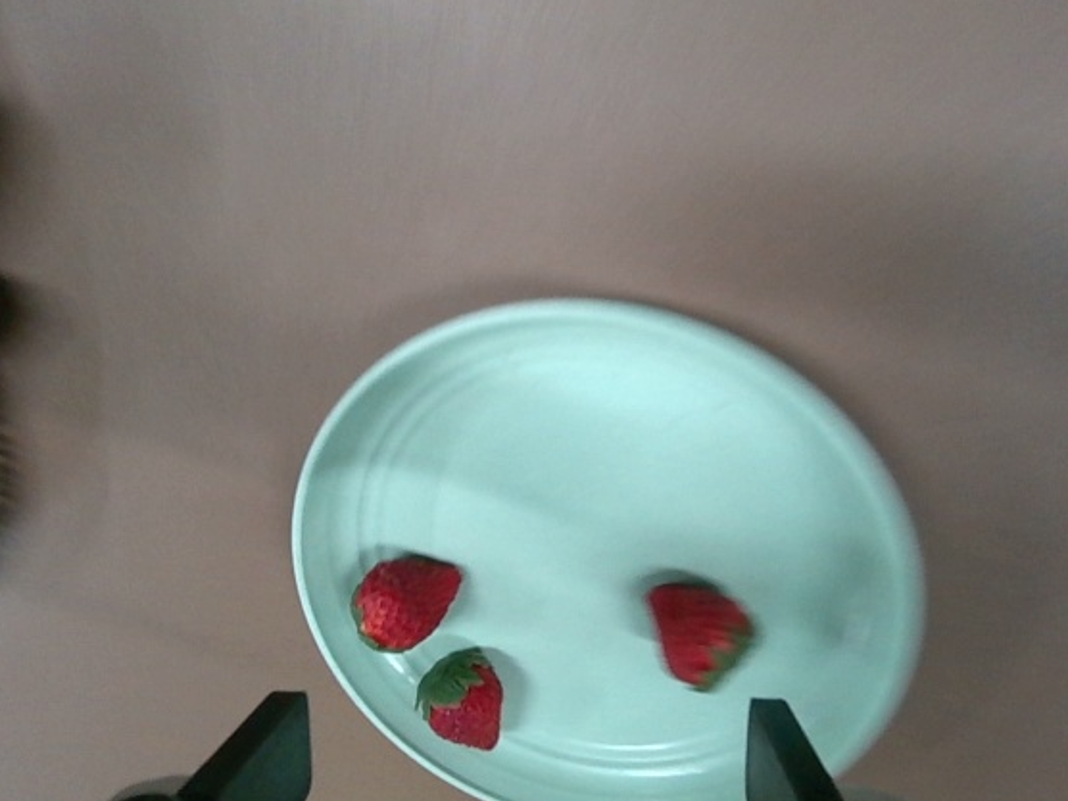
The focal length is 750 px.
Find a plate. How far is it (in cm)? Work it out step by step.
Pixel: (801, 471)
Endpoints: (299, 476), (914, 660)
Apparent size = sqrt((914 - 299)^2 + (660 - 476)^2) = 642 px
Real size ≈ 20.1 cm
Distance = focal length * real size / apparent size = 750 * 20.1 / 642 = 23.5 cm
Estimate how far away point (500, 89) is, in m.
0.205
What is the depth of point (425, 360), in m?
0.223
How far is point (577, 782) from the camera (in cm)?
28.5
